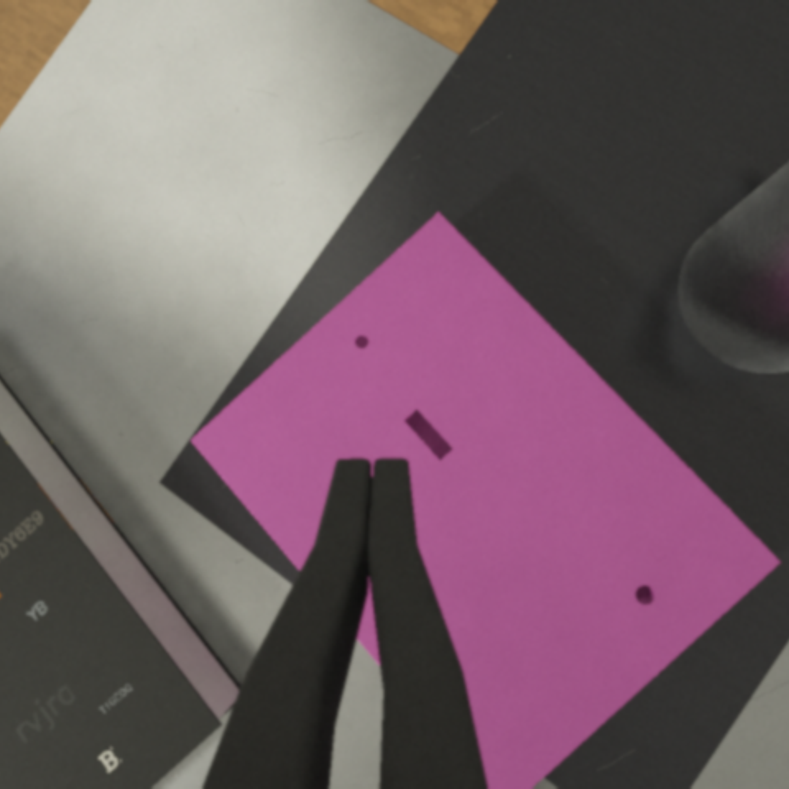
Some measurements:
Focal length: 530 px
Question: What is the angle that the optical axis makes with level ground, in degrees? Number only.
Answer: 82

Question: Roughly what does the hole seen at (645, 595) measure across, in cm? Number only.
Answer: 0.7

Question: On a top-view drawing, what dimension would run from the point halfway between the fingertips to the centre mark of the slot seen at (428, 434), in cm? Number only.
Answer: 1.9

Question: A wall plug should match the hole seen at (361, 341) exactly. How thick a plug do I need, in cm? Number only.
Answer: 0.5

